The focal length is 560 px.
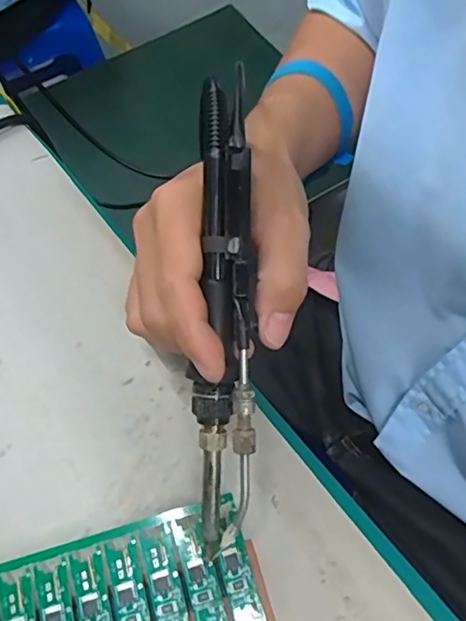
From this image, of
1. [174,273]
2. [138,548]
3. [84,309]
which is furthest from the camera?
[84,309]

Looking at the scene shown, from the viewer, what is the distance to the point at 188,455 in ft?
0.98

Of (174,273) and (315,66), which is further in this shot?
(315,66)

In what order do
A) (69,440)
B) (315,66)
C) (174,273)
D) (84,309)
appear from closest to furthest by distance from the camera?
1. (174,273)
2. (69,440)
3. (84,309)
4. (315,66)

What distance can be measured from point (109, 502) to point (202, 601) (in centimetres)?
6.9

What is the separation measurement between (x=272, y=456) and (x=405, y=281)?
0.519 ft

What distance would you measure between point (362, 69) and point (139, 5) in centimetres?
149.7

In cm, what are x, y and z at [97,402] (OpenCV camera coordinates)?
(-7.7, 5.2, 31.5)

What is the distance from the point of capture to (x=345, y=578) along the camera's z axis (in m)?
0.27

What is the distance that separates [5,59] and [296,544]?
918 mm

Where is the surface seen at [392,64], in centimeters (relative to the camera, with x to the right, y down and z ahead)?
(9.0, -14.0, 31.4)

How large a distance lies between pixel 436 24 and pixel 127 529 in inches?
11.53

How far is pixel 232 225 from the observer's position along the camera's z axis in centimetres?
25.0

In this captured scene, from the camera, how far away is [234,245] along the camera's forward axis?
250mm

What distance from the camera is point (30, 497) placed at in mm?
294

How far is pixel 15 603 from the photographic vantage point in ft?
0.84

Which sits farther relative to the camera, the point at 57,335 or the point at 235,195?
the point at 57,335

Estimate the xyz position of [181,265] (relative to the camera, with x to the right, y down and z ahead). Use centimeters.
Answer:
(-2.3, -2.0, 24.3)

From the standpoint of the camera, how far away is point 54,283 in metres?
0.35

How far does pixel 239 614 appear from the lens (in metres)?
0.26

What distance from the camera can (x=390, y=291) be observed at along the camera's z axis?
0.39 metres

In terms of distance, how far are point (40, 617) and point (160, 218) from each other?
0.19 m

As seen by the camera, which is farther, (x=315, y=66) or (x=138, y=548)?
(x=315, y=66)
